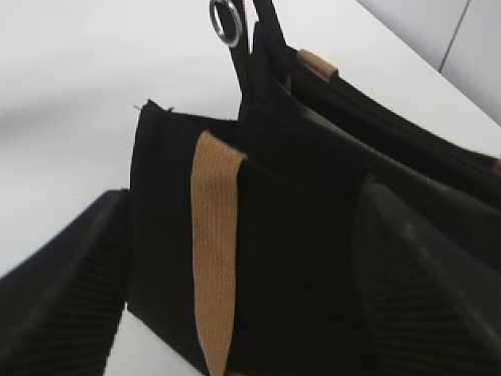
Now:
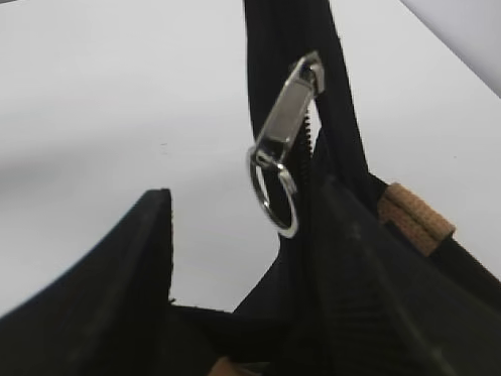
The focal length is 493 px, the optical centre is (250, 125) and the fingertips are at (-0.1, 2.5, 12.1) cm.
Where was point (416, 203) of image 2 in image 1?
[315, 58]
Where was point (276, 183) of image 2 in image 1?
[226, 12]
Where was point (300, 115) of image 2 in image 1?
out of view
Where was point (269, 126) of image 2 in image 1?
out of view
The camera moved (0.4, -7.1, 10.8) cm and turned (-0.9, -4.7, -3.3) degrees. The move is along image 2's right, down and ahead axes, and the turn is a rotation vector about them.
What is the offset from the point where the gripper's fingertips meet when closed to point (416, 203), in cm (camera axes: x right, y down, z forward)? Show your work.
Match in image 1: (315, 58)
Lens distortion: small
Corrected for the turn = (315, 58) rotated by (0.9, 4.7, 3.3) degrees = (361, 54)
Shift in y = 54 - 203 = -149 px
Pixels from centre = 54 - 125 = -71 px
Depth = (focal length · move down - pixels from centre · move ahead) / shift = (493 · (-7.1) - (-71) · 10.8) / (-149) = (-3500.3 - (-766.8)) / (-149) = -2733.5 / (-149) = 18.3 cm
Right of the camera = (x - centre x) · depth / focal length = (416 - 250) · 18.3 / 493 = 6.2 cm
Down from the camera = (y - centre y) · depth / focal length = (203 - 125) · 18.3 / 493 = 2.9 cm
From the fingertips = (right, down, depth) - fingertips = (6.2, 2.9, 18.3) - (-0.1, 2.5, 12.1) = (6.3, 0.4, 6.2) cm
Between the fingers? no
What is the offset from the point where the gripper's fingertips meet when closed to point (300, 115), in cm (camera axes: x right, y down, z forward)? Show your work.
Match in image 1: out of view, so can't triangulate
Depth ≈ 12.5 cm
Right of the camera = (x - centre x) · depth / focal length = (300 - 250) · 12.5 / 493 = 1.3 cm
Down from the camera = (y - centre y) · depth / focal length = (115 - 125) · 12.5 / 493 = -0.3 cm
From the fingertips = (right, down, depth) - fingertips = (1.3, -0.3, 12.5) - (-0.1, 2.5, 12.1) = (1.4, -2.8, 0.4) cm
Between the fingers? no
